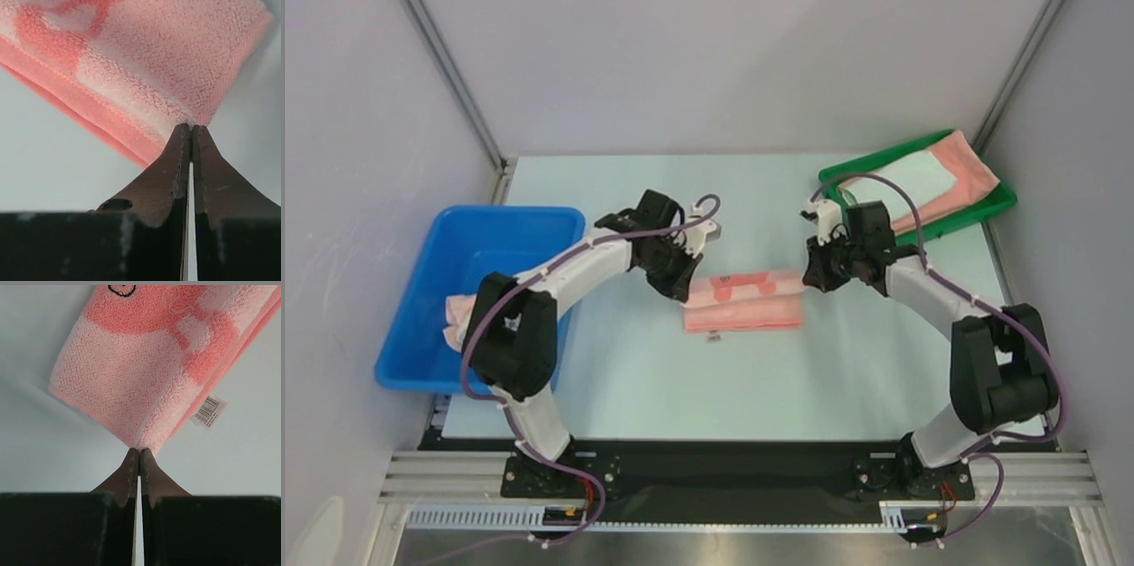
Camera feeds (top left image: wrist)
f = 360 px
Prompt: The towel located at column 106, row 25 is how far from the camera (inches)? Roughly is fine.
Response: About 8 inches.

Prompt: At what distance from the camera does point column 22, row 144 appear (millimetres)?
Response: About 290 millimetres.

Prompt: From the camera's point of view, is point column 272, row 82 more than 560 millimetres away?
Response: No.

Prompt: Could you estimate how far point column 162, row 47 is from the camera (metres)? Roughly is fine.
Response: About 0.21 metres.

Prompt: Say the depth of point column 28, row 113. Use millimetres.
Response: About 284 millimetres.

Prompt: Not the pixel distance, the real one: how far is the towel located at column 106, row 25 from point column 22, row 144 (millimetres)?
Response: About 125 millimetres.

